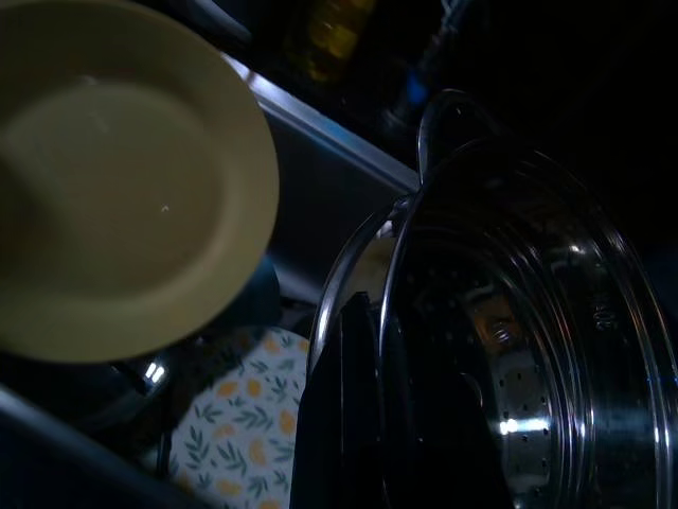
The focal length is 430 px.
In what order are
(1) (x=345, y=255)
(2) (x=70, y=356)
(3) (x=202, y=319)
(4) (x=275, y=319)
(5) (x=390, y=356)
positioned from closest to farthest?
(5) (x=390, y=356), (1) (x=345, y=255), (2) (x=70, y=356), (3) (x=202, y=319), (4) (x=275, y=319)

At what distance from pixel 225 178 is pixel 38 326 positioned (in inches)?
5.50

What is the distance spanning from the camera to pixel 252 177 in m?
0.29

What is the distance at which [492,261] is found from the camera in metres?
0.20

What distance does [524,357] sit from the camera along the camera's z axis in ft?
0.66

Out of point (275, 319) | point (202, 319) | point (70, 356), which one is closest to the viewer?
point (70, 356)

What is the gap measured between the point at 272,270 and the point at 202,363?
0.415 feet

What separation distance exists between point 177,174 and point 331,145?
21.0 cm

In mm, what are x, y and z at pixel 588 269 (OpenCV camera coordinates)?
(115, 11, 197)

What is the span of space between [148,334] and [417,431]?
0.778 feet

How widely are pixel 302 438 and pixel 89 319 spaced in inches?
9.10

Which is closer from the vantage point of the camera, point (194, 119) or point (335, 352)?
point (335, 352)

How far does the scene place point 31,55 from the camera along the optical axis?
23.4cm

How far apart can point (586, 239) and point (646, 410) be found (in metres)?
0.07

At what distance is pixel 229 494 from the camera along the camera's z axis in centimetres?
31.0

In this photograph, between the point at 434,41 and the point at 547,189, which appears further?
the point at 434,41

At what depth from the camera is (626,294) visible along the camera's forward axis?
0.625 feet

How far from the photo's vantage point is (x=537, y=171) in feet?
0.54

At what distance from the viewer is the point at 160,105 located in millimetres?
276

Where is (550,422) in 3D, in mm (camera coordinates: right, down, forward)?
(94, 80, 191)

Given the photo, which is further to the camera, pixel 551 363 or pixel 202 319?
pixel 202 319

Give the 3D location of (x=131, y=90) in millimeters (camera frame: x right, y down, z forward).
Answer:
(-131, -97, 268)

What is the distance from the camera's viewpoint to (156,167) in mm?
280
